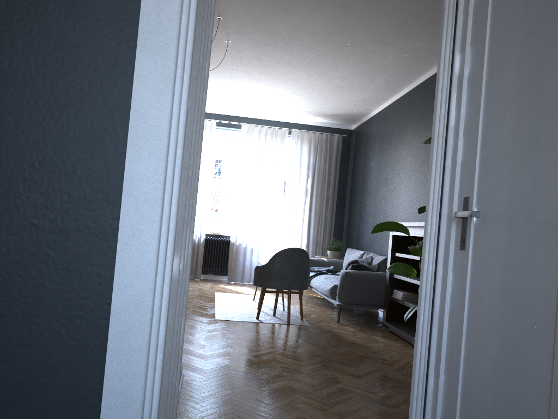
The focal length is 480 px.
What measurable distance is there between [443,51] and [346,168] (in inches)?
271

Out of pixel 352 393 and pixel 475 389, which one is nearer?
pixel 475 389

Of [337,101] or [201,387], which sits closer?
[201,387]

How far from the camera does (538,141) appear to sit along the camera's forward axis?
151 centimetres

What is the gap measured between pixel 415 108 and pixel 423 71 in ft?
1.68

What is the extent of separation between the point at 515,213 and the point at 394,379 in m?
2.15

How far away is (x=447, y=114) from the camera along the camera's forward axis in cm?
203

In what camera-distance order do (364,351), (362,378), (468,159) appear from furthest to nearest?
(364,351) > (362,378) > (468,159)

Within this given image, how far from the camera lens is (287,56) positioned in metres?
5.63

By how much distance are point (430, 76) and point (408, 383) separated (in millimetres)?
3779

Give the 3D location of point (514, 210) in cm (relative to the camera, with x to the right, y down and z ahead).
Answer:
(78, -2, 160)

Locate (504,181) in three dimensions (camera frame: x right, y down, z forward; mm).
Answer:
(779, -124, 1671)

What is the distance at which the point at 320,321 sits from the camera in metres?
5.45

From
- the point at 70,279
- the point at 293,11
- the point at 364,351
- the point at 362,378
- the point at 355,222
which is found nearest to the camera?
the point at 70,279

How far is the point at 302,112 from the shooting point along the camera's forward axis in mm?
8175

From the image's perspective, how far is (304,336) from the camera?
14.9 feet

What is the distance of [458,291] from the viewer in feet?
6.21

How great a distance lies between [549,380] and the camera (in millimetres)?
1365

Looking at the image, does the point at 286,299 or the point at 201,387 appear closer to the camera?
the point at 201,387

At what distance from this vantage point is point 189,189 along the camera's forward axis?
6.20ft

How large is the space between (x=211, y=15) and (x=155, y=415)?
61.0 inches

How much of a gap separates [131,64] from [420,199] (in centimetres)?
508

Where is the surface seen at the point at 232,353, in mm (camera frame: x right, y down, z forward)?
(-358, 1049, 3715)
